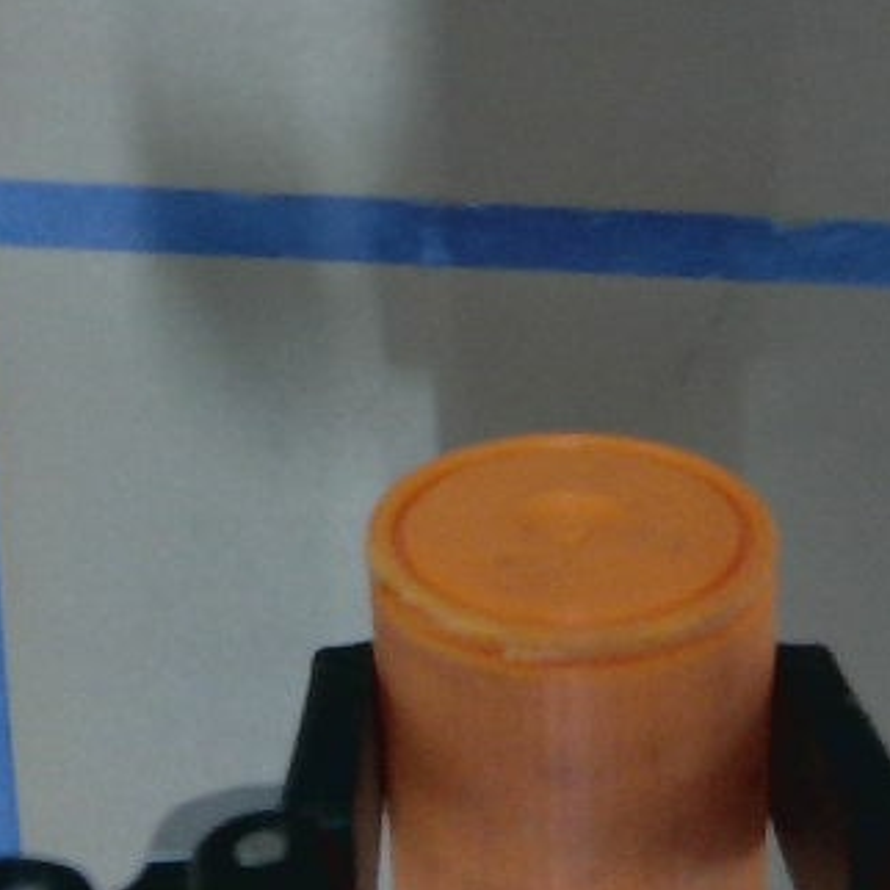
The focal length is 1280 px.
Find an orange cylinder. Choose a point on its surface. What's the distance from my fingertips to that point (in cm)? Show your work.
Where the fingertips would meet: pixel (568, 719), depth: about 16.0 cm
Orange cylinder: pixel (567, 584), depth: about 13.2 cm
Forward = object depth - fingertip depth = 13.2 - 16.0 = -2.8 cm
Right of the fingertips: about -0.2 cm
Down from the fingertips: about -2.4 cm
Distance = sqrt(forward^2 + right^2 + down^2) = sqrt((-2.8)^2 + (-0.2)^2 + (-2.4)^2) = 3.7 cm
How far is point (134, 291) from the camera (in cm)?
18.8
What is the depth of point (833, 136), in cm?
18.1
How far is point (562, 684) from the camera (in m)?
0.123
